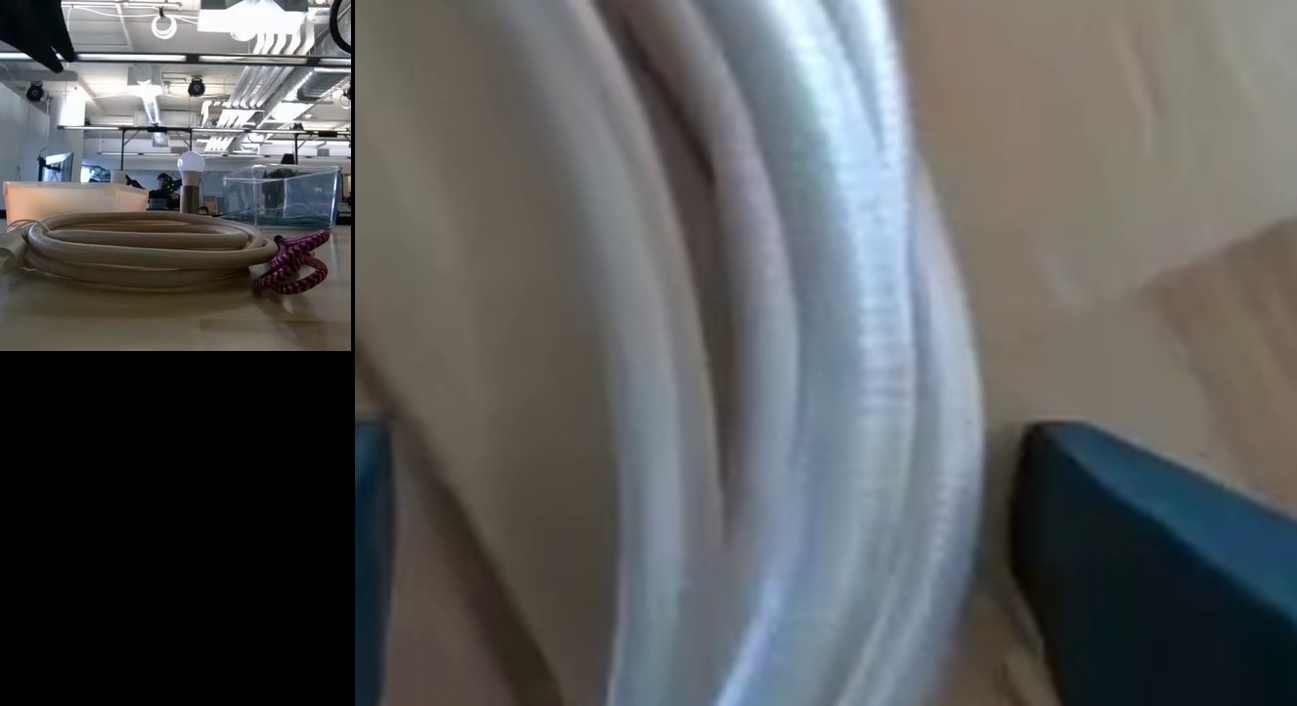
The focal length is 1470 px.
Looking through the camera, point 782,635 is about 10 cm away.
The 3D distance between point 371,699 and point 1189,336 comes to 6 cm.
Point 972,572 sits 11 cm from the camera.
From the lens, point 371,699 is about 9 cm away.
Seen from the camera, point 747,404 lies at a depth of 10 cm.
